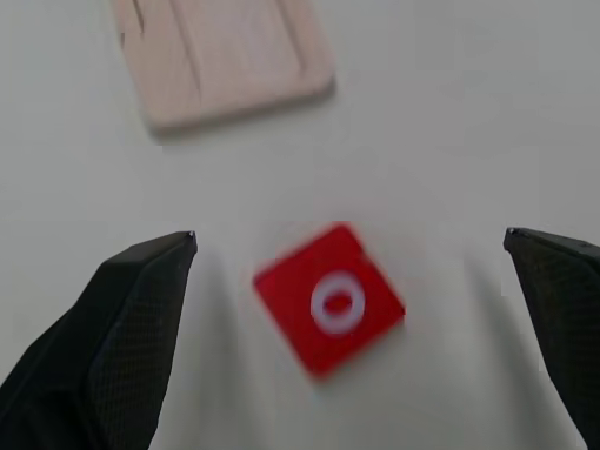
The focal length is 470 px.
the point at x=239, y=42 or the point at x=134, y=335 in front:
point at x=134, y=335
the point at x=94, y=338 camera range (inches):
2.5
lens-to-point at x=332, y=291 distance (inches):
5.1
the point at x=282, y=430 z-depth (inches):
5.0
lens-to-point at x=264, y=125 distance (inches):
5.9
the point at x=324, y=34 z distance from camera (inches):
6.5
